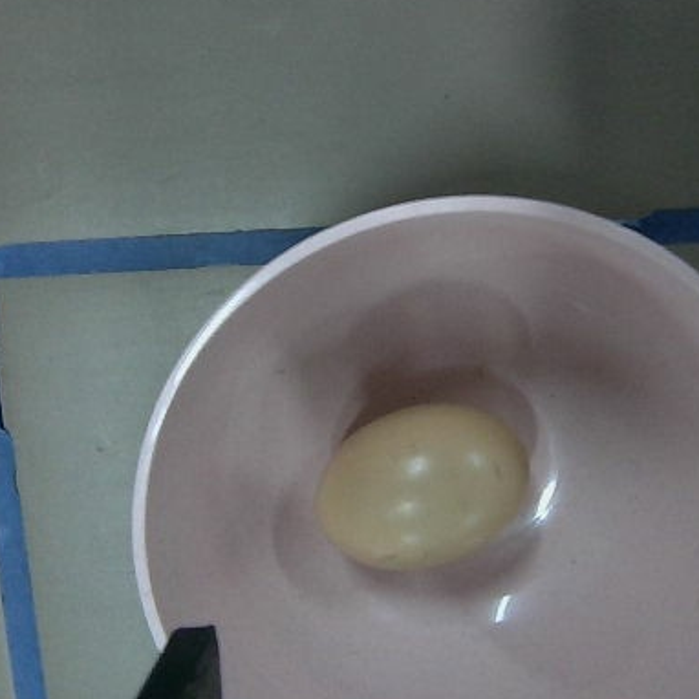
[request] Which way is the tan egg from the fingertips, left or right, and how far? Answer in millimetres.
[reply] Left 8 mm
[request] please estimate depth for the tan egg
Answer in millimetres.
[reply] 217 mm
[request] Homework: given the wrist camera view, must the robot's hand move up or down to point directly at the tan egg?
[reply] Up
